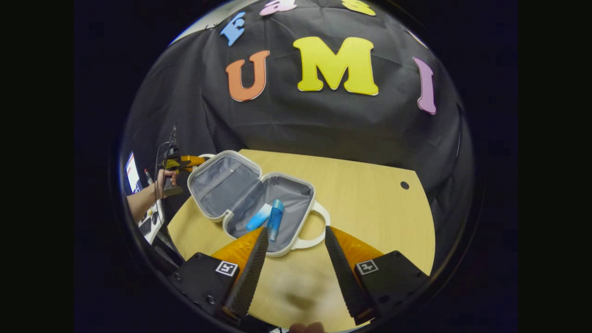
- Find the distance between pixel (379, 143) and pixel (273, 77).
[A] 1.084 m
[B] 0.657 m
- [B]
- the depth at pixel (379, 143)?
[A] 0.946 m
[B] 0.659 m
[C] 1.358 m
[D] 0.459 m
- [B]
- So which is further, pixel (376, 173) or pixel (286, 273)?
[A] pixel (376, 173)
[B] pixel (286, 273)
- [A]
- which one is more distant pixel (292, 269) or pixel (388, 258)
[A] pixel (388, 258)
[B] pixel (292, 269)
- [B]
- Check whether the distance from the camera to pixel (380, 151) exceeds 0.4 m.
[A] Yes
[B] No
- [A]
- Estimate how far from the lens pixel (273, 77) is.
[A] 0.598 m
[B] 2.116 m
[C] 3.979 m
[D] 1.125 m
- [A]
